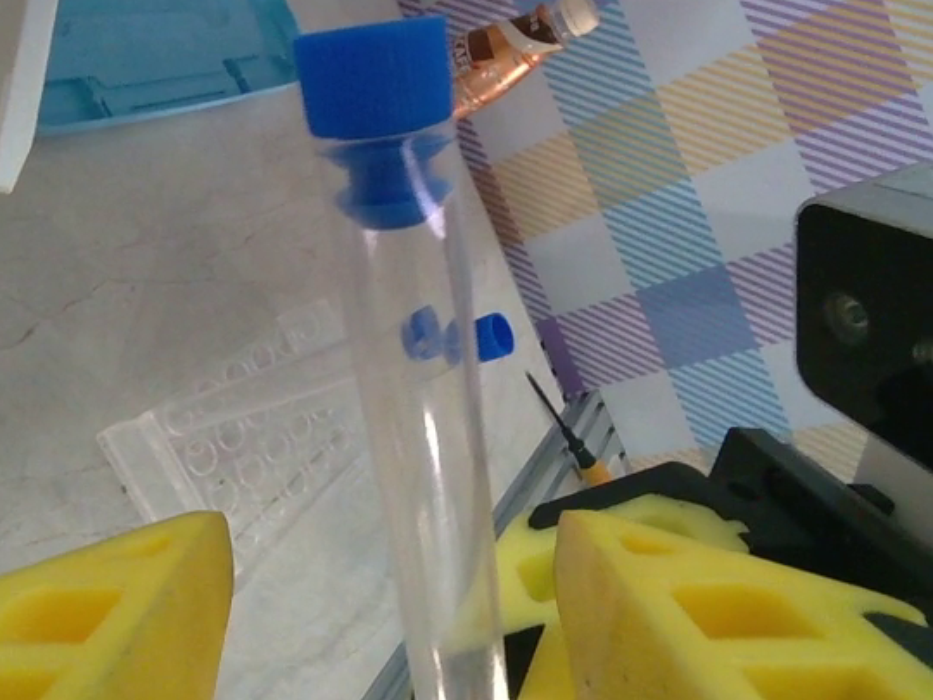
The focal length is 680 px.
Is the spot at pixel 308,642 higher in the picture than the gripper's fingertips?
no
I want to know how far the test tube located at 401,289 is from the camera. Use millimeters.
70
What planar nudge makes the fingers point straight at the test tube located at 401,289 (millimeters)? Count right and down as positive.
(1, -42)
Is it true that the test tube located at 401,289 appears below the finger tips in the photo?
no
